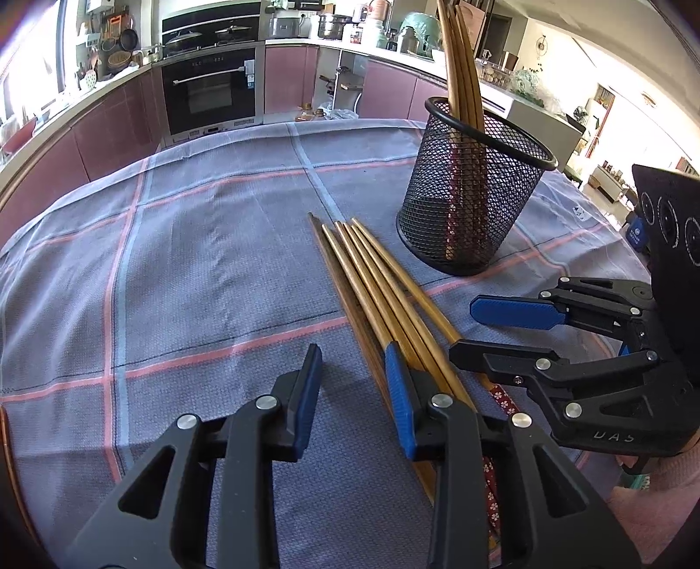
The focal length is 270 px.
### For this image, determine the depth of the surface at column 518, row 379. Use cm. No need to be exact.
I'd say 9 cm.

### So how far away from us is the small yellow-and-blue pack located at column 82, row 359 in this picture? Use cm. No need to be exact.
I'd need a view that shows the small yellow-and-blue pack, and this one doesn't.

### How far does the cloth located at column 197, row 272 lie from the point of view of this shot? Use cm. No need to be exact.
I'd say 14 cm.

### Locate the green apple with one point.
This photo doesn't show any green apple.

